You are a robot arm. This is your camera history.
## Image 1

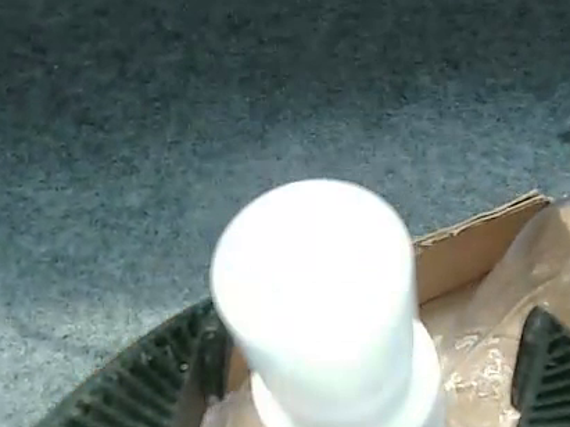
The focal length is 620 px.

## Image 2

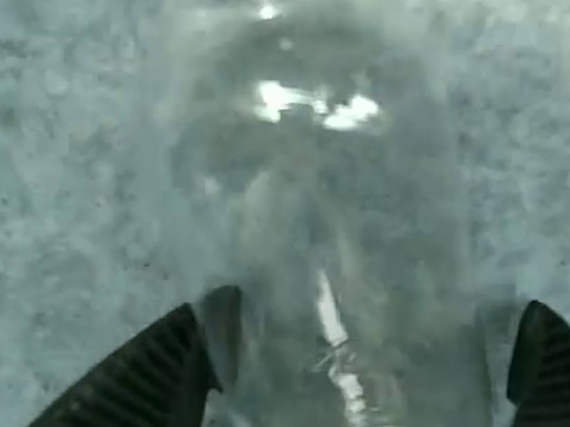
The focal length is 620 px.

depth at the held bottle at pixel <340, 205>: 10.8 cm
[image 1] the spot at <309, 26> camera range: 28.2 cm
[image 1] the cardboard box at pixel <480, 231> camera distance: 19.0 cm
